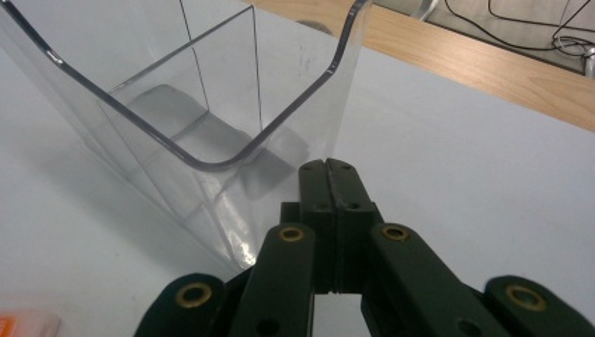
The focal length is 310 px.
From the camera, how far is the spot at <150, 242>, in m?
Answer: Around 0.138 m.
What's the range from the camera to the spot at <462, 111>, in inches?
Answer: Around 7.7 in.
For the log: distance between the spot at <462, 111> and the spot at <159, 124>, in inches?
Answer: Around 7.4 in.
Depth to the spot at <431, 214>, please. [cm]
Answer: Around 15.3 cm.
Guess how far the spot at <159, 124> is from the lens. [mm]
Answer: Around 179 mm.
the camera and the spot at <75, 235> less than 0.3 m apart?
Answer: Yep.
